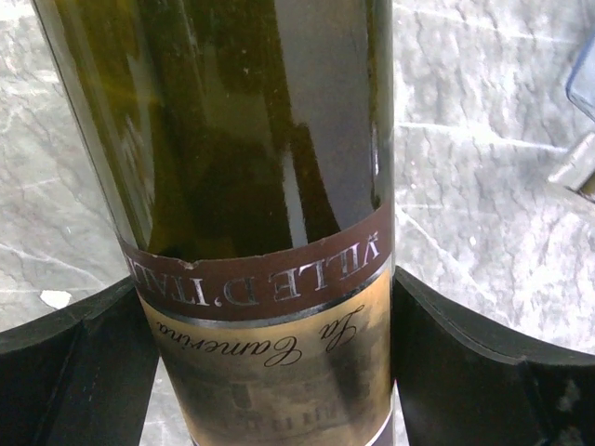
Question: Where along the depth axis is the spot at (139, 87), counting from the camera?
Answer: around 0.069 m

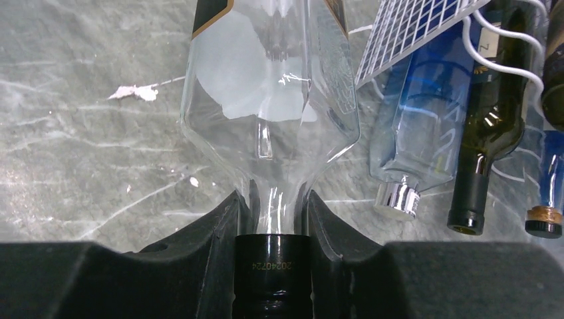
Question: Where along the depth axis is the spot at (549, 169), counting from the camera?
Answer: around 0.321 m

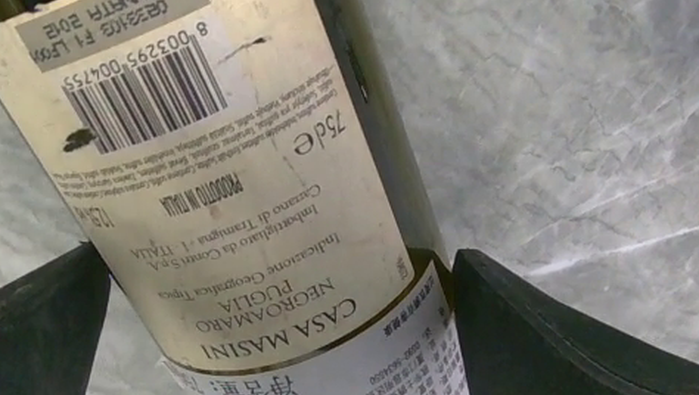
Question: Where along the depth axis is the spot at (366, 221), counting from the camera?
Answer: around 0.119 m

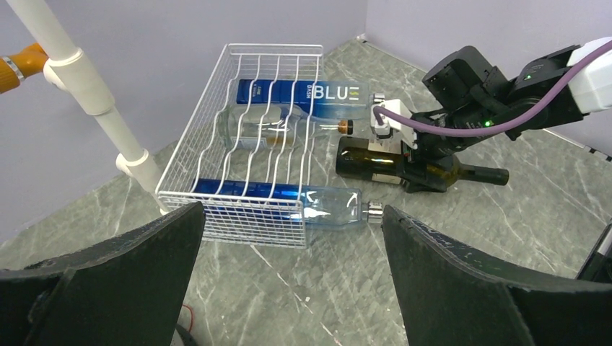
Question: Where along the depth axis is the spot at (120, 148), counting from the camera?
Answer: around 0.400 m

